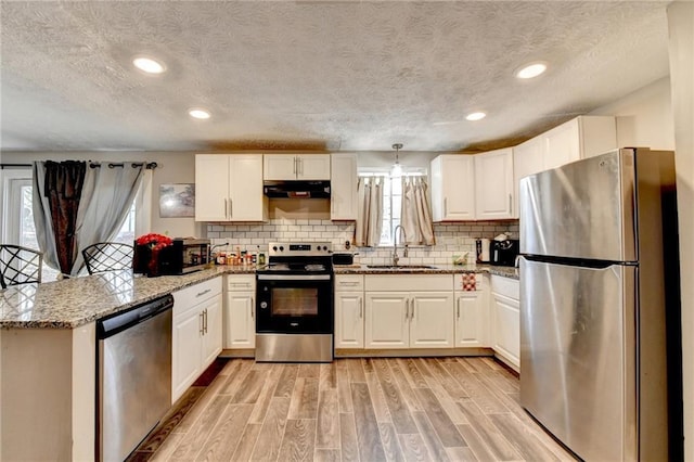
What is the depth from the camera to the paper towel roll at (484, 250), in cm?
345.1
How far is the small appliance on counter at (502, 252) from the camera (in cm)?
322.5
